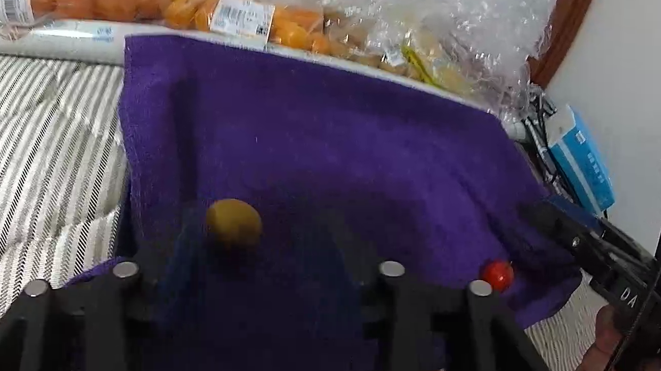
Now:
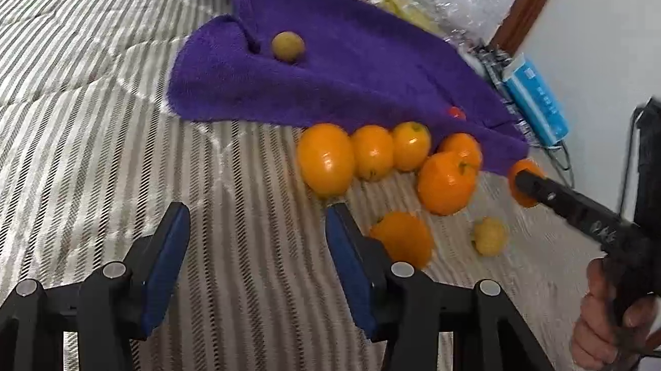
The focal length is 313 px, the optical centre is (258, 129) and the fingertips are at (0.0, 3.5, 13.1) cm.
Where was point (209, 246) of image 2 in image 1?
out of view
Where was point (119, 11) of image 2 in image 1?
[1, 165]
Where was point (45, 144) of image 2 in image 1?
out of view
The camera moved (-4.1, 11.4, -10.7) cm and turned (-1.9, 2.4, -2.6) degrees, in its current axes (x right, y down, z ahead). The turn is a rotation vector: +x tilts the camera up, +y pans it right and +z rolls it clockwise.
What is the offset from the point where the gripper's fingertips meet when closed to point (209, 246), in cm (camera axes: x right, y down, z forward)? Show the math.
Match in image 1: out of view, so can't triangulate
Depth by eye ≈ 13.1 cm
Right of the camera ≈ -2.2 cm
Down from the camera ≈ 5.2 cm
From the fingertips = (right, down, depth) - fingertips = (-2.2, 5.2, 13.1) - (0.0, 3.5, 13.1) = (-2.2, 1.7, 0.0) cm
Would closing now pinch that exact spot? maybe
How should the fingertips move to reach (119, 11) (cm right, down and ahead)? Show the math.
Match in image 1: (1, 165)
Lens distortion: too large to triangulate
Depth by eye ≈ 23.9 cm
Right of the camera ≈ -12.1 cm
Down from the camera ≈ -10.3 cm
From the fingertips = (right, down, depth) - fingertips = (-12.1, -10.3, 23.9) - (0.0, 3.5, 13.1) = (-12.1, -13.8, 10.8) cm
Would closing now pinch that exact spot? no
